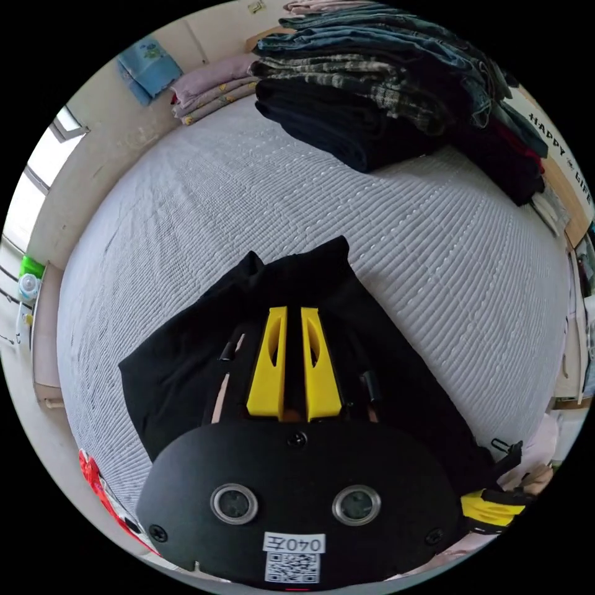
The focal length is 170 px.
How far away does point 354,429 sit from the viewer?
4.8 cm

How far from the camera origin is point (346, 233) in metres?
0.190
